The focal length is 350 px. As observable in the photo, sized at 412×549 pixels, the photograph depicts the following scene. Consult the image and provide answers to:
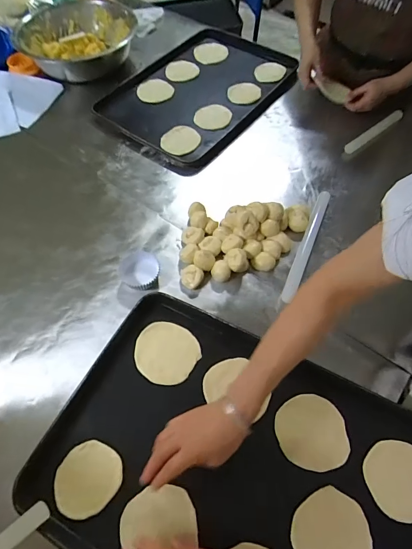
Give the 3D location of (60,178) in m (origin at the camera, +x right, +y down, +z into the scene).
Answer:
(-0.383, -0.251, 0.910)

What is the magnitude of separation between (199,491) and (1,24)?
4.715 ft

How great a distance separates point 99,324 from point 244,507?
1.347 ft

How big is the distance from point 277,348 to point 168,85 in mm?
939

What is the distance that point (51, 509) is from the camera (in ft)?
1.61

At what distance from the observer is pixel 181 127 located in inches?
38.23

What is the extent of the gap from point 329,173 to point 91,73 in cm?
77.5

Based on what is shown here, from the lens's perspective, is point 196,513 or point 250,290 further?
point 250,290

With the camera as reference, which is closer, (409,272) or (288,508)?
(409,272)

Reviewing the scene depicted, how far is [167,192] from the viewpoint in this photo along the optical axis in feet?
2.87

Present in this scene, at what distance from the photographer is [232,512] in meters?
0.50

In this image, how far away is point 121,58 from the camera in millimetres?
1104

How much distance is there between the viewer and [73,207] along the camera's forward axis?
34.14 inches

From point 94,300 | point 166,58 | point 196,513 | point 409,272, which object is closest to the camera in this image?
point 409,272

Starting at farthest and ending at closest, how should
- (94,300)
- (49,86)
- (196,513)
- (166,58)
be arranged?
(166,58) → (49,86) → (94,300) → (196,513)

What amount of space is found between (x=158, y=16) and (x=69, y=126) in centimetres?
57.6

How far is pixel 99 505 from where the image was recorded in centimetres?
50.3

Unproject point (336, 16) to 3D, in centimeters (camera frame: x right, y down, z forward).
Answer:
(38.3, -76.0, 102.5)

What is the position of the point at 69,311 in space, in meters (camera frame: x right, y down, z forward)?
(-0.280, 0.077, 0.711)

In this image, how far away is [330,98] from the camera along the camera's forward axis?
99.6 cm

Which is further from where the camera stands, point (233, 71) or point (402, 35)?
point (233, 71)

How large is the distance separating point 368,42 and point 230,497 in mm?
1189

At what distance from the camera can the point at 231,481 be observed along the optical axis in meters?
0.53
